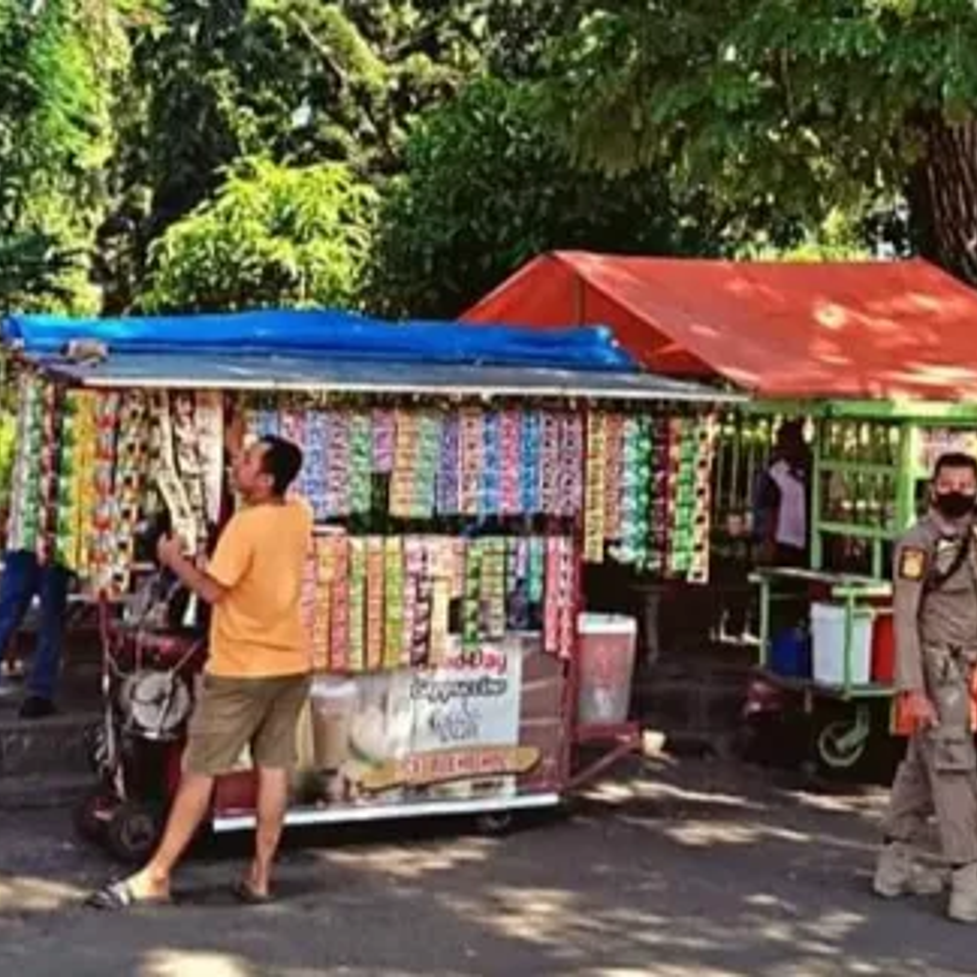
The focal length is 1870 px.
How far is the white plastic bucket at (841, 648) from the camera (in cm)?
827.3
